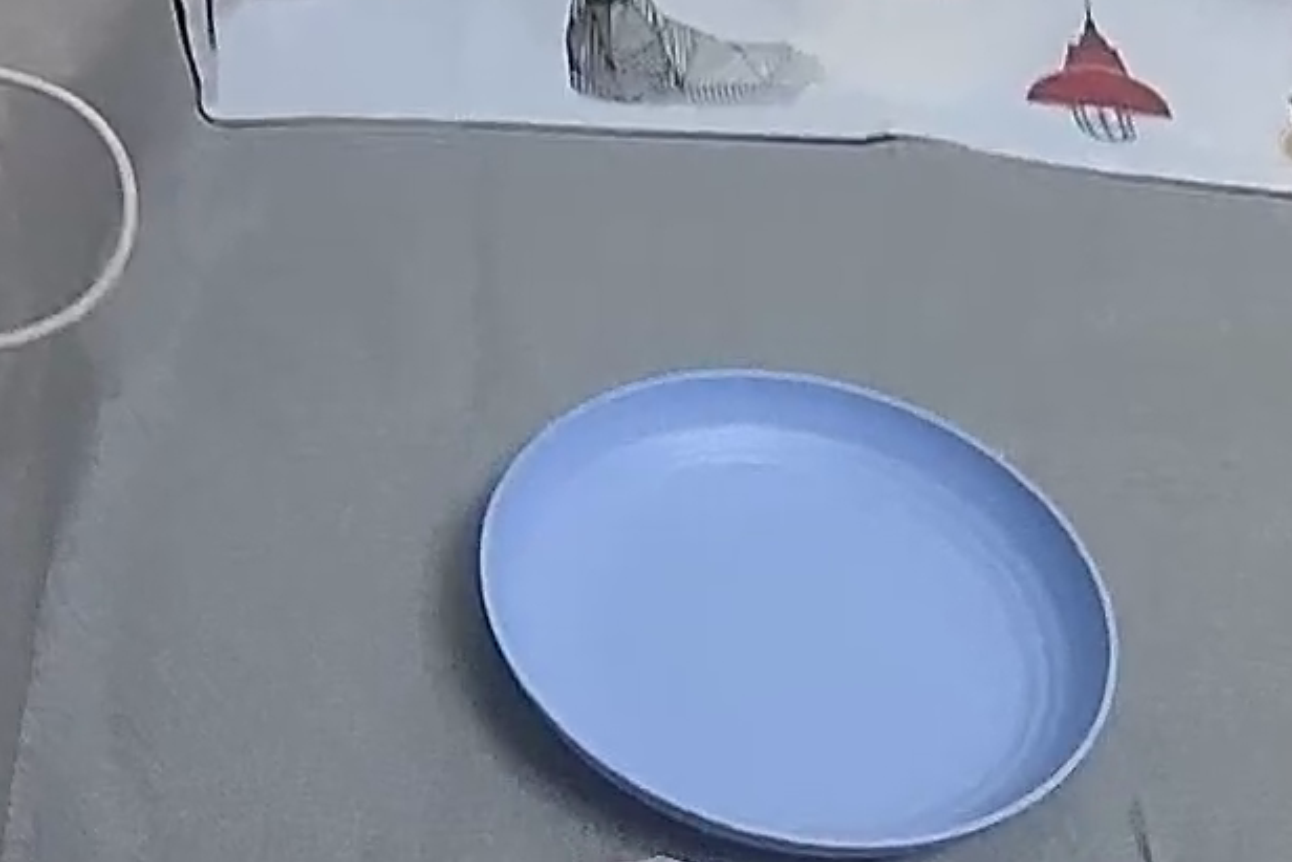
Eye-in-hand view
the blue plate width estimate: 8.0 inches.
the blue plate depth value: 19.7 inches.
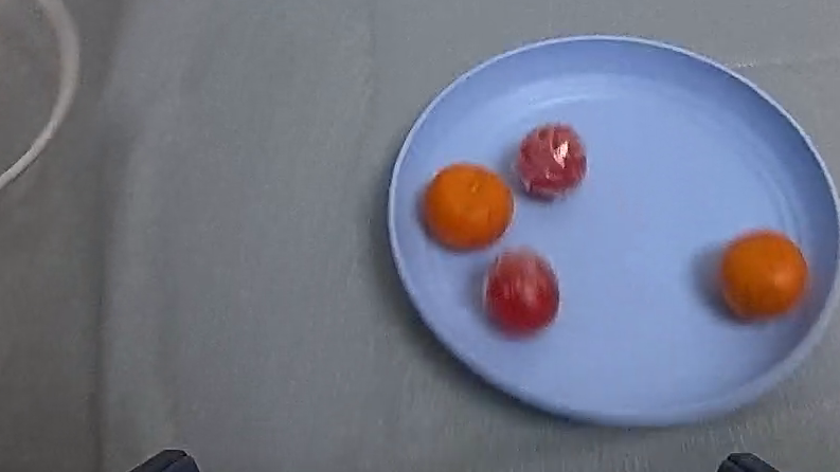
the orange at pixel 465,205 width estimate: 1.5 inches.
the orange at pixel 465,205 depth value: 13.1 inches.
